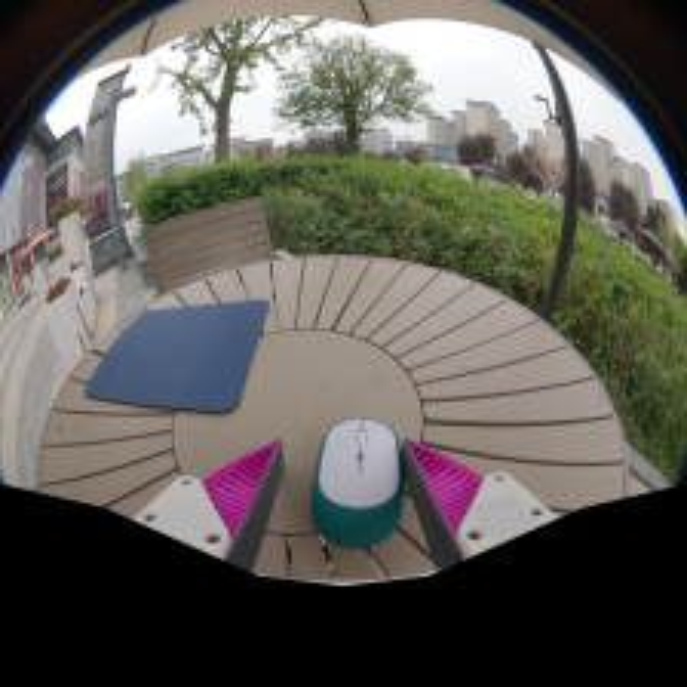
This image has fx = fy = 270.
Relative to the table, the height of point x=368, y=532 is 1.6 inches.
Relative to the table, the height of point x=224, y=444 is 0.0 inches.
